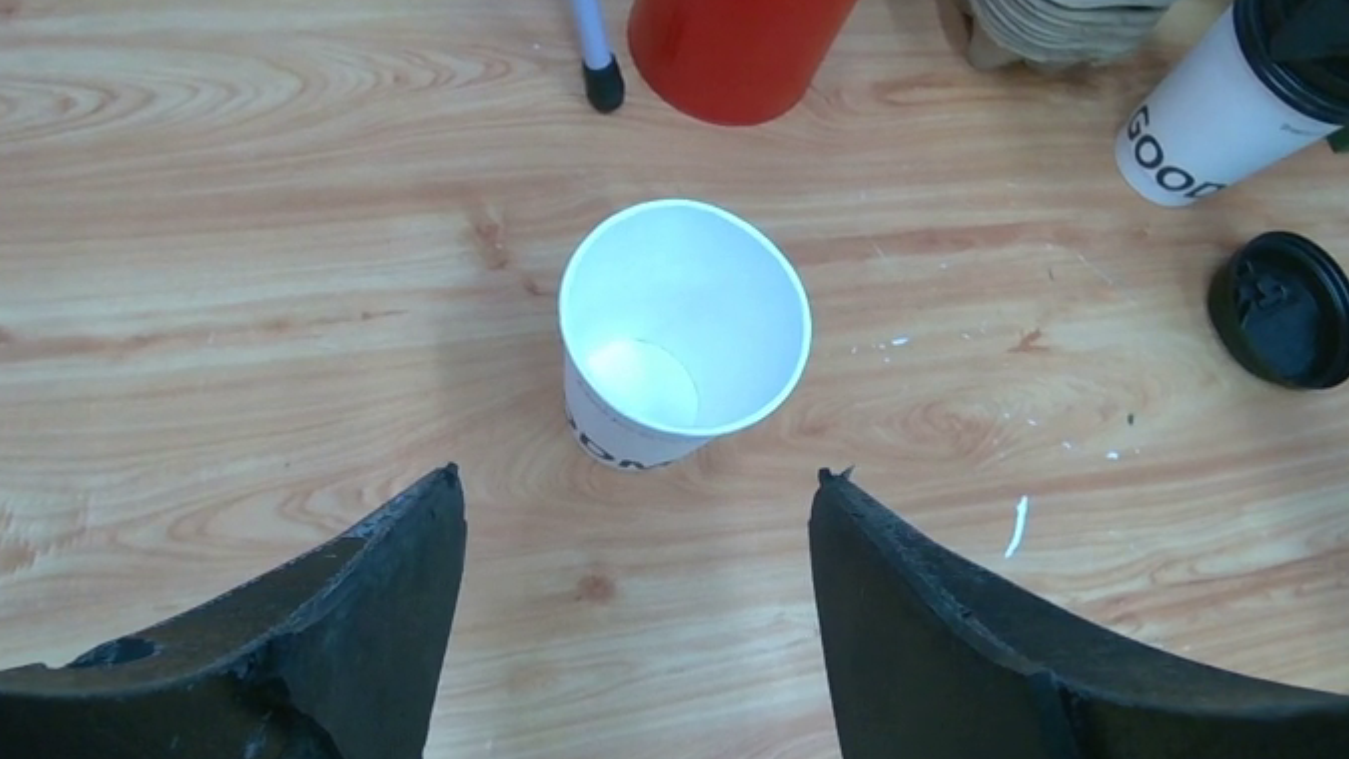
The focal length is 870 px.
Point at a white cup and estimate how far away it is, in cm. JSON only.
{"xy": [684, 312], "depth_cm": 36.5}
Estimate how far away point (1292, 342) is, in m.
0.479
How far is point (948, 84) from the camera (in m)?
0.500
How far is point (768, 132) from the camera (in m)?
0.464
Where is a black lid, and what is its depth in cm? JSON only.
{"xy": [1280, 300], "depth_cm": 48.4}
